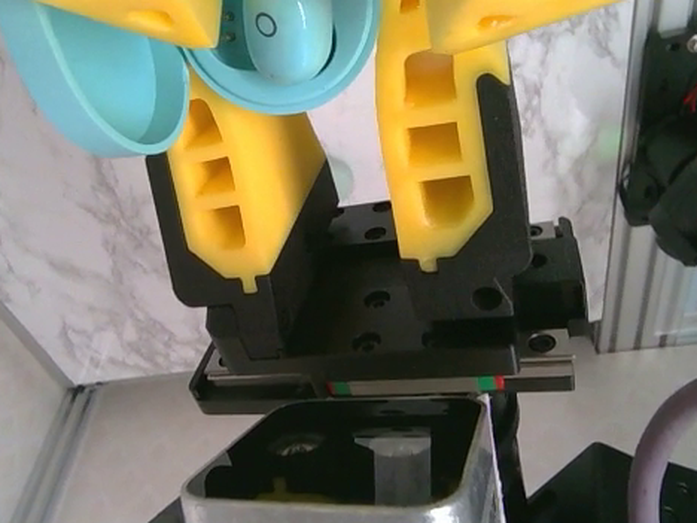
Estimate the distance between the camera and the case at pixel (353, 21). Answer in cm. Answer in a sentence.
The case at pixel (353, 21) lies at roughly 10.7 centimetres from the camera.
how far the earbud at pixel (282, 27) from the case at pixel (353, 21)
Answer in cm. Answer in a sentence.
The 3D distance between the earbud at pixel (282, 27) and the case at pixel (353, 21) comes to 1.5 centimetres.
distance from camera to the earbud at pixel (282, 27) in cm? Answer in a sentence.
The earbud at pixel (282, 27) lies at roughly 9.9 centimetres from the camera.
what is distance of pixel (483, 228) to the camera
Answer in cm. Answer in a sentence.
The range from the camera to pixel (483, 228) is 11.5 centimetres.
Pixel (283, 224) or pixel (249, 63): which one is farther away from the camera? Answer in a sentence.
Comparing pixel (283, 224) with pixel (249, 63), the object at greater depth is pixel (283, 224).
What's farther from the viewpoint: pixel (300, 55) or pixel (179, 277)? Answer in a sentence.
When pixel (300, 55) and pixel (179, 277) are compared by camera distance, the farther is pixel (179, 277).
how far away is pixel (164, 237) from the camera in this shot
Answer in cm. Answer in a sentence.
The camera is separated from pixel (164, 237) by 13.5 centimetres.
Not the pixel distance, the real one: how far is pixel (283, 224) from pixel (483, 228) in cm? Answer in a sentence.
Going straight from pixel (283, 224) to pixel (483, 228) covers 4.9 centimetres.
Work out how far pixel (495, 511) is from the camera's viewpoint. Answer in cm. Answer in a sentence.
The depth of pixel (495, 511) is 9.7 centimetres.
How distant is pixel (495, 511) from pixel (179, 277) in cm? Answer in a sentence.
The 3D distance between pixel (179, 277) and pixel (495, 511) comes to 8.4 centimetres.
